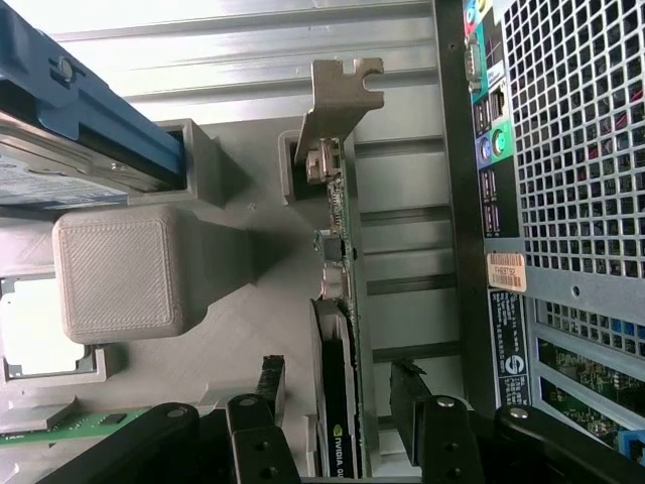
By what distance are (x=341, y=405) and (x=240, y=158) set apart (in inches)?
5.67

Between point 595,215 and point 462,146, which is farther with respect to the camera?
point 462,146

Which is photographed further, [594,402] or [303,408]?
[303,408]

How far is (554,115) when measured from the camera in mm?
145

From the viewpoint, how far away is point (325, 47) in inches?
8.97

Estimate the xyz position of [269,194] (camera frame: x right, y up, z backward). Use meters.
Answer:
(-0.029, 0.030, -0.225)

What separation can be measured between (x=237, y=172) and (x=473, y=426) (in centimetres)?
17.6

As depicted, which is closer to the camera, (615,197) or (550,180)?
(615,197)

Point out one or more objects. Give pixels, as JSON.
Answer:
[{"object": "gpu", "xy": [334, 223]}]

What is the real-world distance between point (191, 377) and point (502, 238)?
7.16 inches

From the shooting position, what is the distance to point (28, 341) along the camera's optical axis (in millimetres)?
205

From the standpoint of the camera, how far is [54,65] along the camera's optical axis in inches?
3.73

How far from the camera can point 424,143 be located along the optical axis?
0.750 feet

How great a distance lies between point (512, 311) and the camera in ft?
0.698

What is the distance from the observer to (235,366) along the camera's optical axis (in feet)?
0.737

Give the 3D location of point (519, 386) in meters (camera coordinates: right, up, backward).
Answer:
(0.107, -0.076, -0.213)

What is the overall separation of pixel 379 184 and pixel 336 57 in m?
0.077

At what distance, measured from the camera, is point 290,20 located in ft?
0.747
